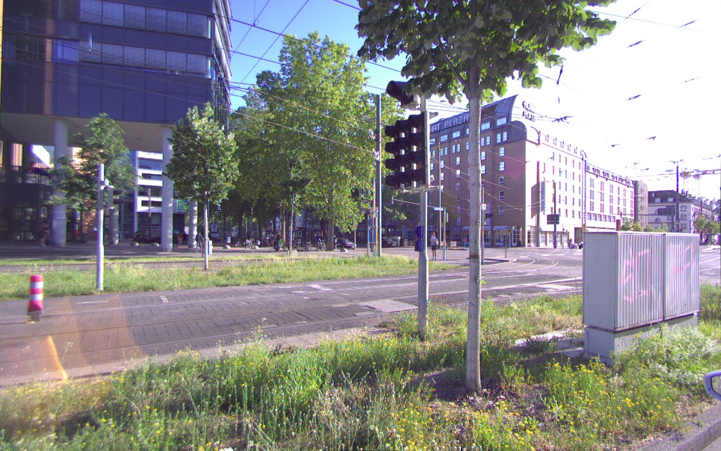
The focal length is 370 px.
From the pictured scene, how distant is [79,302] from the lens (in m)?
8.50

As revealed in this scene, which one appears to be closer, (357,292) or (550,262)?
(357,292)

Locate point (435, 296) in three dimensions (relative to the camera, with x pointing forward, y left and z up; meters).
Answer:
(9.83, -1.93, -1.74)

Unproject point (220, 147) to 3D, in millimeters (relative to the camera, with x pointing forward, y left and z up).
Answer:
(14260, 5499, 3004)

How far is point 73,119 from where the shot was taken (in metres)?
29.2

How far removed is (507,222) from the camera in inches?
2812

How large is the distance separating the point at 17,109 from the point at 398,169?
112 ft

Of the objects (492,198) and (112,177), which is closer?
(112,177)

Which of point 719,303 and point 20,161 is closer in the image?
point 719,303

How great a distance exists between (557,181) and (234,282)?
82.3 m

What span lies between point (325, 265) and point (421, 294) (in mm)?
7624

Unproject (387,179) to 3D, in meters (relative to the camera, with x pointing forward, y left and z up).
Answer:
(6.05, -0.40, 0.76)

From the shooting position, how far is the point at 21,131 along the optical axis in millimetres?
32956

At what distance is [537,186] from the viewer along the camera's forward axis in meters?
72.4

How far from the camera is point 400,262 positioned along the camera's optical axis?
1926 cm

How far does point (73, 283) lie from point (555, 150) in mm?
85885

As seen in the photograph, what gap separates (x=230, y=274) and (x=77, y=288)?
4.42 metres

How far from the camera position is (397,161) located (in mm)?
5921

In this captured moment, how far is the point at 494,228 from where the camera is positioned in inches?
2920

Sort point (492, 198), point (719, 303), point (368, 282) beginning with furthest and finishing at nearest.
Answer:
point (492, 198) > point (368, 282) > point (719, 303)

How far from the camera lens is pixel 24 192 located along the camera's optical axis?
29010 millimetres

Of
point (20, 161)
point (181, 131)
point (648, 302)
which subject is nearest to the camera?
point (648, 302)

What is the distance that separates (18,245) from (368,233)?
77.3 ft
